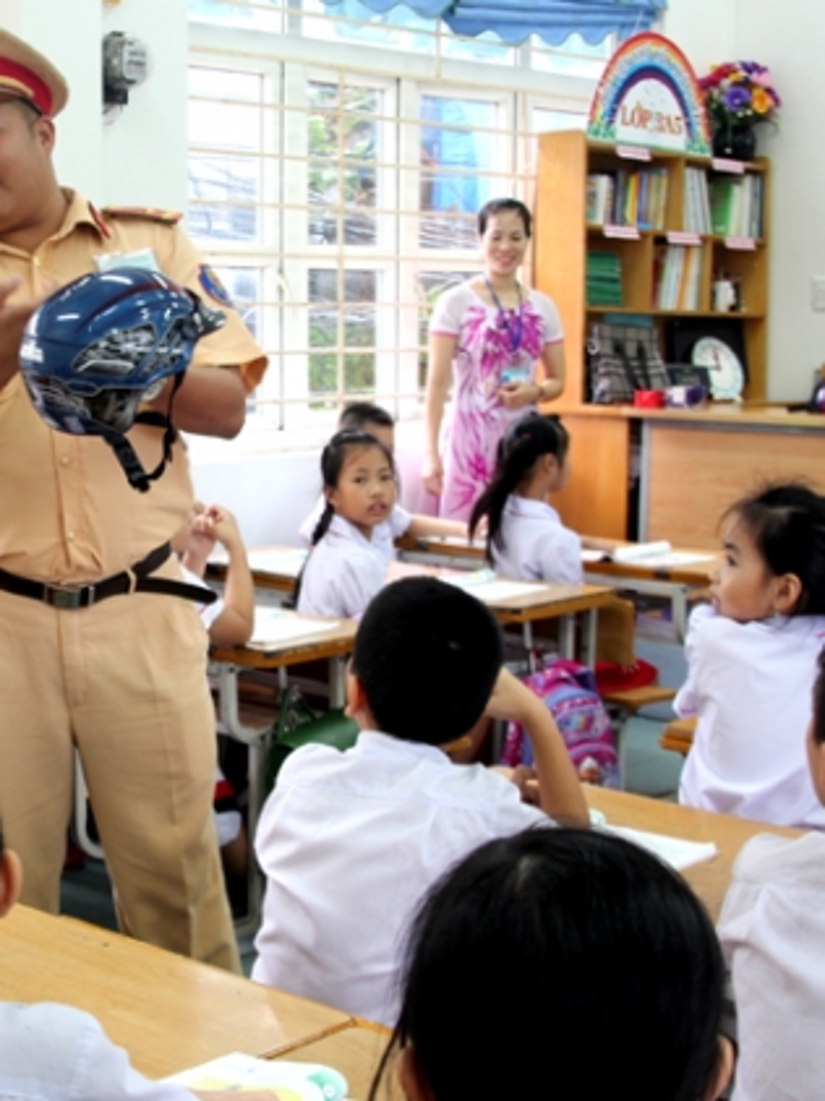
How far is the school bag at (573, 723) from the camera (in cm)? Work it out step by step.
Edges: (582, 663), (583, 780)
True size ≈ 26.9 cm
Size in the image = √((583 - 582)² + (780 - 663)²) = 117 px
Focal length ≈ 1690 px
Distance from the camera = focal length · true size / size in the image = 1690 · 26.9 / 117 = 388.6 cm
